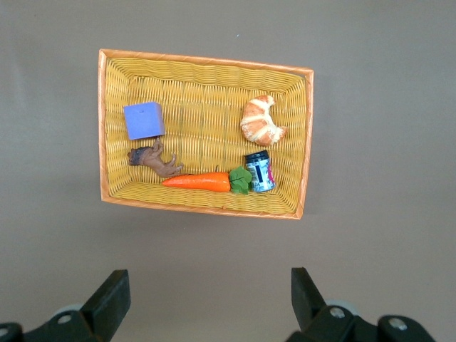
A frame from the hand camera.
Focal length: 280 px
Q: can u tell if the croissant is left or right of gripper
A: right
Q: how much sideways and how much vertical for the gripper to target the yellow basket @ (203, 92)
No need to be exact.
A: 38 mm left, 172 mm up
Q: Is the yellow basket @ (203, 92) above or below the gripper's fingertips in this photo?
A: above
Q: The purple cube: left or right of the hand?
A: left
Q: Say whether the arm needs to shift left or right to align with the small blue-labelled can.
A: right
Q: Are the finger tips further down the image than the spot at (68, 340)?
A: no
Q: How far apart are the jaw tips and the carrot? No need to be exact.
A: about 390 mm
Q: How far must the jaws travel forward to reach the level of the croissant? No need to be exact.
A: about 372 mm
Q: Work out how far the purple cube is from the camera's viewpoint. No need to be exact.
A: about 498 mm
